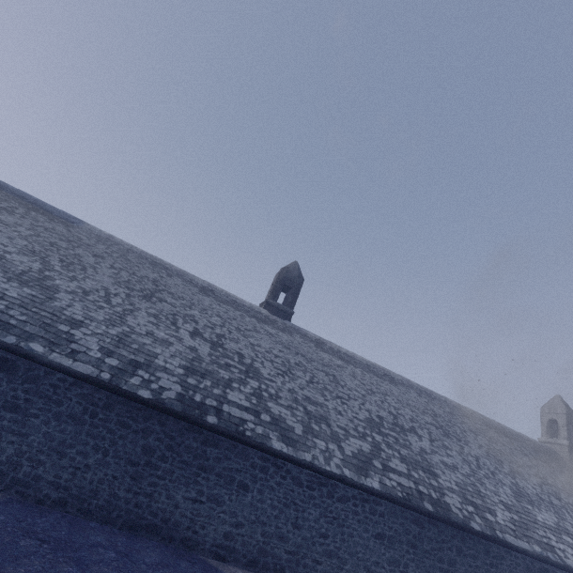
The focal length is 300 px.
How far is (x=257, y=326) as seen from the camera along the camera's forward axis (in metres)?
15.6

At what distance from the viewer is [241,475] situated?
8570mm

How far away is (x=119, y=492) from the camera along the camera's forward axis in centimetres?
749

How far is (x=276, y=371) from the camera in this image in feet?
41.7

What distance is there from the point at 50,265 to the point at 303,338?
479 inches

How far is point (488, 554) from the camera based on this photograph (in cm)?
1046

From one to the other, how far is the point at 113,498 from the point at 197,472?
206 centimetres

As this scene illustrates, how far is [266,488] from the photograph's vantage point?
8684 millimetres

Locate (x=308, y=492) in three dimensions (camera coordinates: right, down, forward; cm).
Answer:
(65, 624, 905)

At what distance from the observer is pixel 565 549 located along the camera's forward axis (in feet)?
39.6

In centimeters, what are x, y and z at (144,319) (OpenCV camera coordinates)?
(-528, 126, 1100)

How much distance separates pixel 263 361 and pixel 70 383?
6944 millimetres

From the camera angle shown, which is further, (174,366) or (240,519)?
(174,366)

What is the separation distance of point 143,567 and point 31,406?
461cm

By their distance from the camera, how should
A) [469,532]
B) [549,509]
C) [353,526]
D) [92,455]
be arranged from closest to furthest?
[92,455], [353,526], [469,532], [549,509]

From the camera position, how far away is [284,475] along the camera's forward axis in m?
8.96

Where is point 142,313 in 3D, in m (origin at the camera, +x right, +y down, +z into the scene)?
(-5.49, 1.05, 11.29)

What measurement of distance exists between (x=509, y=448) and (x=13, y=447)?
75.7 ft

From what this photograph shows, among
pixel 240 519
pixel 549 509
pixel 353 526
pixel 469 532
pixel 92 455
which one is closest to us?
pixel 92 455

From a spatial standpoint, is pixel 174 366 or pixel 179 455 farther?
pixel 174 366

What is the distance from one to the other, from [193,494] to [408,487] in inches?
287

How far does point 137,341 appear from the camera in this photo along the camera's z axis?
989 centimetres
